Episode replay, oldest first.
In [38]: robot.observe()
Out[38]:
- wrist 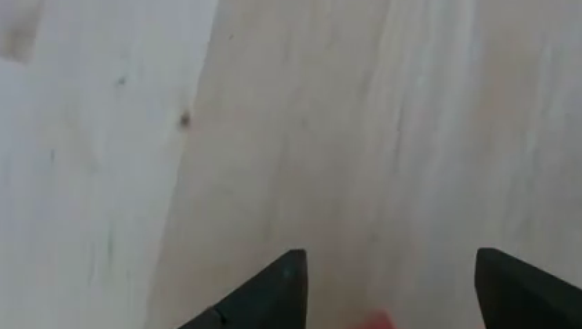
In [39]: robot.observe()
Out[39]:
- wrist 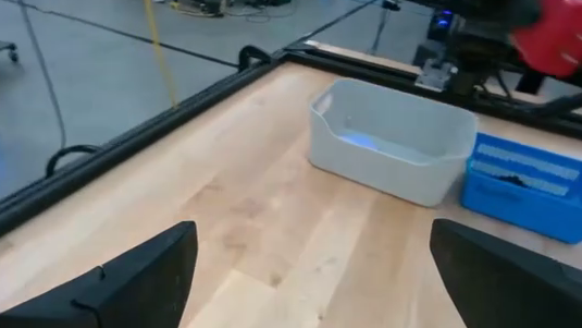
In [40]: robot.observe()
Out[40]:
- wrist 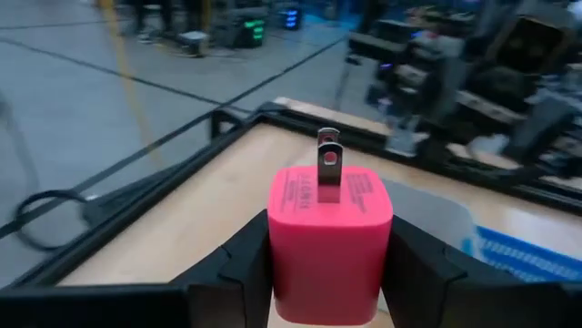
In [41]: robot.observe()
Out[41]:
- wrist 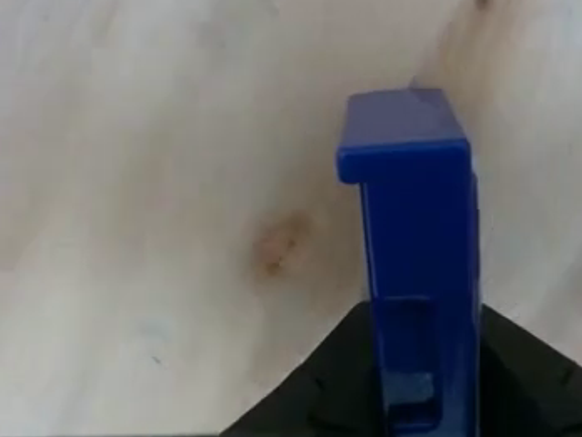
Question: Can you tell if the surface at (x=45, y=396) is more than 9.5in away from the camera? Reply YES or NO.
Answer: NO.

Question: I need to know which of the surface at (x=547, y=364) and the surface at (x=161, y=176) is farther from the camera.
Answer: The surface at (x=161, y=176).

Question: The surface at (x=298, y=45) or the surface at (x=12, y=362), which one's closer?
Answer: Closer: the surface at (x=298, y=45)

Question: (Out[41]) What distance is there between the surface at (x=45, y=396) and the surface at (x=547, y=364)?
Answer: Roughly 3.8in in a straight line.

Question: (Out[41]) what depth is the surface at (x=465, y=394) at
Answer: It's 2.8in away.

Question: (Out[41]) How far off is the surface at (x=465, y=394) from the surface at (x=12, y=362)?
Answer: The distance is about 3.5in.

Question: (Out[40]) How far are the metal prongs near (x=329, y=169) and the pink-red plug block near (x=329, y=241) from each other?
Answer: I get 0.8in.

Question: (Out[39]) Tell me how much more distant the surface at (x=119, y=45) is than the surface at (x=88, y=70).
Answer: Something like 18.5in.

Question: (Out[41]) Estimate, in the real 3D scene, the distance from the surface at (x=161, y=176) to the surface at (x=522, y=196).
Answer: roughly 2.6in

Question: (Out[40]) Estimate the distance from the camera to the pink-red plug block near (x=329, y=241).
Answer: It's about 3.0in away.

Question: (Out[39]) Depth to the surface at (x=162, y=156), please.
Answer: The camera is 17.9in from the surface at (x=162, y=156).

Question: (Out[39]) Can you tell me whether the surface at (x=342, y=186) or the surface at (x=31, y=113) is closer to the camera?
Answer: the surface at (x=342, y=186)

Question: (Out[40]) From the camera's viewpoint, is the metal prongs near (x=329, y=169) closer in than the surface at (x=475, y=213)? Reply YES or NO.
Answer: YES.

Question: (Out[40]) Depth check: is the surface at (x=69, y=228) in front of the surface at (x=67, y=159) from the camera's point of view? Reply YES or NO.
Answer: YES.

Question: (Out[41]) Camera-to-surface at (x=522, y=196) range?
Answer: About 3.8in from the camera.

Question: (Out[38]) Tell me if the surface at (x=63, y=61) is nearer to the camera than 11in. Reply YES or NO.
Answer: YES.

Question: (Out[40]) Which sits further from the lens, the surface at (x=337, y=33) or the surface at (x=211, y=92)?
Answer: Looks like the surface at (x=337, y=33).

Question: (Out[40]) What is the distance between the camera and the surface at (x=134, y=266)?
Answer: That's 12.6in.

